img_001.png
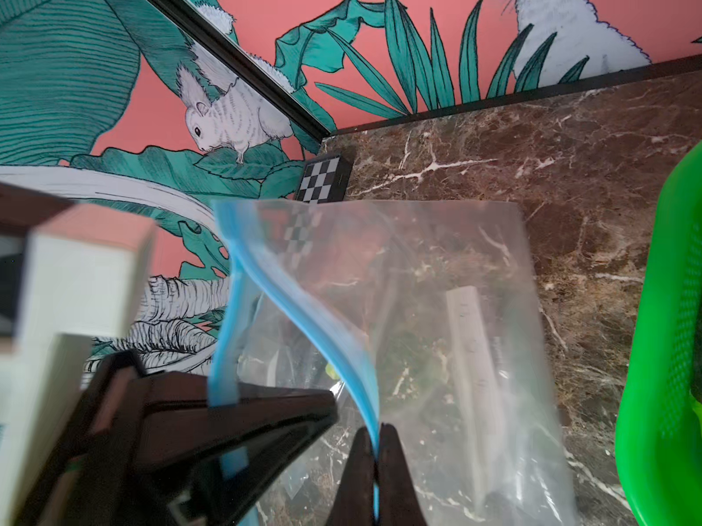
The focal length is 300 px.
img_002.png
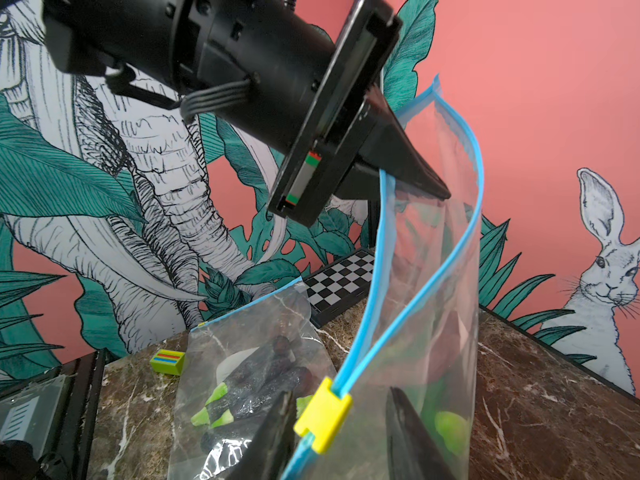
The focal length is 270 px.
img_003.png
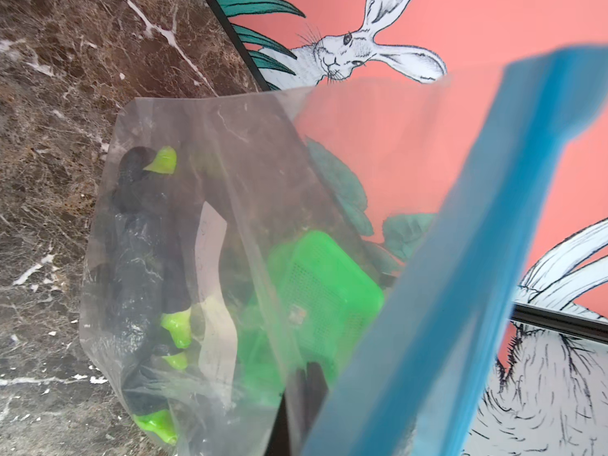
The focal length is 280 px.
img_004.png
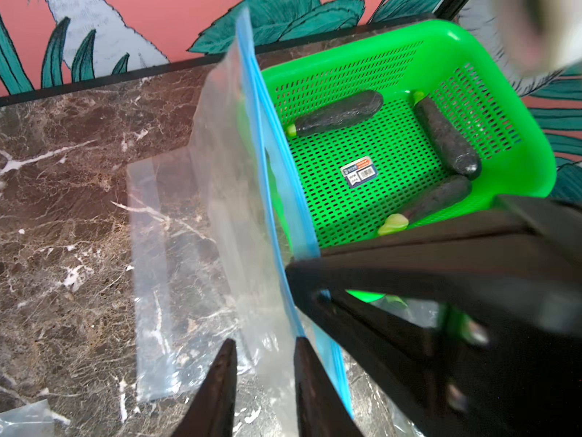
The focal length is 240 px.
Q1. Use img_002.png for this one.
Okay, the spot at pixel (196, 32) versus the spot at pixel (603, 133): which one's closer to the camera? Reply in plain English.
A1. It looks like the spot at pixel (196, 32) is nearer.

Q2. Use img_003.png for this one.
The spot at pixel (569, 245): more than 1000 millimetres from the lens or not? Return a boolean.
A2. False

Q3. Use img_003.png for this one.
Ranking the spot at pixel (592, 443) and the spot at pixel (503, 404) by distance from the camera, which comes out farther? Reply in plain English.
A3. The more distant is the spot at pixel (503, 404).

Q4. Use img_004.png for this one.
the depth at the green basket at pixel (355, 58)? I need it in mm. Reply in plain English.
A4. It's about 330 millimetres away.

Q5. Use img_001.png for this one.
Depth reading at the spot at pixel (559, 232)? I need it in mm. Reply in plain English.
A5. Its depth is about 305 millimetres.

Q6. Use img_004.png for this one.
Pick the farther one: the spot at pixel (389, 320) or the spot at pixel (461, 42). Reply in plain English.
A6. the spot at pixel (461, 42)

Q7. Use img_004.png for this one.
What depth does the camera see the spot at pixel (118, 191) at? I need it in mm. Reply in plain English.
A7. The camera is 302 millimetres from the spot at pixel (118, 191).

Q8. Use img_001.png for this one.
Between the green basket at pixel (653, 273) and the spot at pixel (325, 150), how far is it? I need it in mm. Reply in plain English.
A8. ~641 millimetres

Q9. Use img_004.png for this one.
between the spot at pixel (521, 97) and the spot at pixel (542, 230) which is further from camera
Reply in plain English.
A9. I think the spot at pixel (521, 97).

